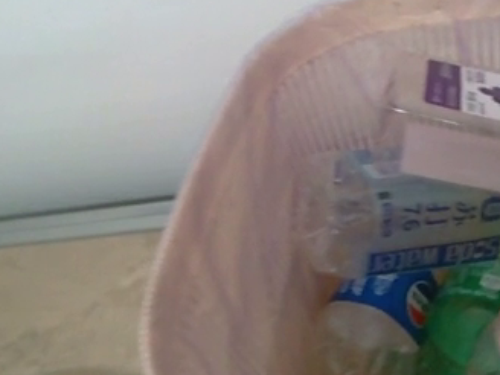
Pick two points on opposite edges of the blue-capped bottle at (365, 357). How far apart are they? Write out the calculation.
Real size: about 5.4 cm
Edge pixels: (319, 343), (411, 371)
Apparent size = sqrt((411 - 319)^2 + (371 - 343)^2) = 96 px
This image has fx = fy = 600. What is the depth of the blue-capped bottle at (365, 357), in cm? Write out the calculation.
Distance = focal length * real size / apparent size = 600 * 5.4 / 96 = 33.8 cm
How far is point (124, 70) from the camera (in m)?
0.626
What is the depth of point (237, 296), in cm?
27.0
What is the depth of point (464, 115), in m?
0.274
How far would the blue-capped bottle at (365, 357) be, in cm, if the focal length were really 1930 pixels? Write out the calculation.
Distance = focal length * real size / apparent size = 1930 * 5.4 / 96 = 108.6 cm
